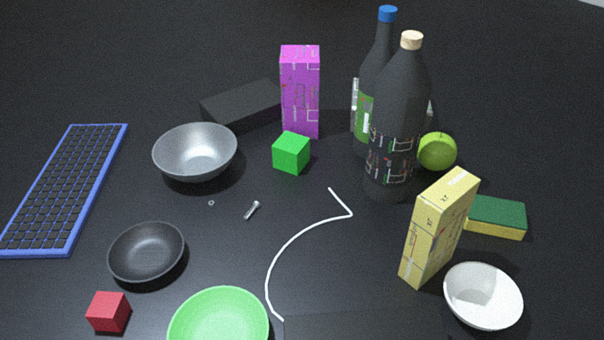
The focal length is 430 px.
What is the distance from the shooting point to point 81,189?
0.81 m

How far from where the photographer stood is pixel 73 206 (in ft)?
2.55

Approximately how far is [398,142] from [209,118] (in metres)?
0.45

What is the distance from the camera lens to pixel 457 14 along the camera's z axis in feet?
4.67

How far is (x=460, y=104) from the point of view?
3.405ft

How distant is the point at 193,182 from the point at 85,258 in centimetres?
22.5

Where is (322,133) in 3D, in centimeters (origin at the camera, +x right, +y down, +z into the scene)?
(4.6, -8.2, 95.9)

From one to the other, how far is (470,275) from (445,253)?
0.05 metres

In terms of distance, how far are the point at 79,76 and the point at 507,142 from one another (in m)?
1.08

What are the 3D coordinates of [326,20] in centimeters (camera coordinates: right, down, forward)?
(8.0, -48.6, 139.7)

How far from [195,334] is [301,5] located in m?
1.20

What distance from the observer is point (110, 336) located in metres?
0.61

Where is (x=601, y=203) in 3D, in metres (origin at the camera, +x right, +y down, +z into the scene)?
(0.556, 0.062, 0.796)

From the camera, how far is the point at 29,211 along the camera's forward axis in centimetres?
77.1

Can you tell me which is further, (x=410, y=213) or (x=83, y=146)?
(x=83, y=146)

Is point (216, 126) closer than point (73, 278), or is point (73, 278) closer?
point (73, 278)

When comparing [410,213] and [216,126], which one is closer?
[410,213]

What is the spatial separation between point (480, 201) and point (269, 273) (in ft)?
1.28

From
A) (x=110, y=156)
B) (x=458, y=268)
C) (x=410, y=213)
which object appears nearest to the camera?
(x=458, y=268)

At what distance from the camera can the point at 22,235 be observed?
73.0cm

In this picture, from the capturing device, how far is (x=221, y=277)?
68.5 cm

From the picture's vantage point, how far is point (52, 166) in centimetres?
86.0

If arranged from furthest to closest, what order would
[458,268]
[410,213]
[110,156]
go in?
[110,156] → [410,213] → [458,268]
